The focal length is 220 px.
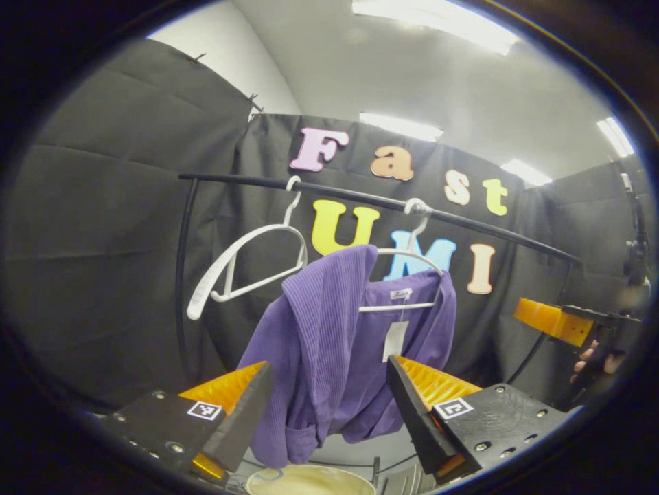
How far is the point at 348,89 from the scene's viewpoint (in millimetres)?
2125

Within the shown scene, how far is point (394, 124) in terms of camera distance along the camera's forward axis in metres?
2.664

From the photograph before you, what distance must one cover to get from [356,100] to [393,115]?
59.2 cm

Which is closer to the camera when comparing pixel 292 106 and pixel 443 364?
pixel 443 364

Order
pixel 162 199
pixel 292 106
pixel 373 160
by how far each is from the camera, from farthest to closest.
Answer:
pixel 292 106 → pixel 373 160 → pixel 162 199

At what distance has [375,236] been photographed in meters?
1.057

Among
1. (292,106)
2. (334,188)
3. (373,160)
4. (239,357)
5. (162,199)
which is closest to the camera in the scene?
(334,188)

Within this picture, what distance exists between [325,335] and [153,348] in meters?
0.935

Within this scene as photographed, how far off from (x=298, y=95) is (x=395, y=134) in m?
2.323

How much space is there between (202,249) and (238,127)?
2.748ft

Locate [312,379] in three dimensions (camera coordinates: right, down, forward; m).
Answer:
(-0.020, 0.186, 0.224)

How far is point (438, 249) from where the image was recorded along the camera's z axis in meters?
1.008

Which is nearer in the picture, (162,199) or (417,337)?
(417,337)

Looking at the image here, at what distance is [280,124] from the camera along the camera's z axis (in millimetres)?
1110

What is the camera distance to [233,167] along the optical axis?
1040 mm

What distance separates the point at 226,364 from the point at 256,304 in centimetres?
44.9

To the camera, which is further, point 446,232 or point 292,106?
point 292,106

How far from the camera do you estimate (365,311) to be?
30.1cm

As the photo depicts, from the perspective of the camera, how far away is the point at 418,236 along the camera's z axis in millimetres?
1026

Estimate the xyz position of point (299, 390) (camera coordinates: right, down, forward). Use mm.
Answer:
(-41, 228, 243)

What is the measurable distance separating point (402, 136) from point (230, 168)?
1028 mm

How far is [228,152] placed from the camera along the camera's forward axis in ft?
3.305

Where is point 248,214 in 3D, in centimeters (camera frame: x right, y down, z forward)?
(-39.3, -18.2, 100.4)
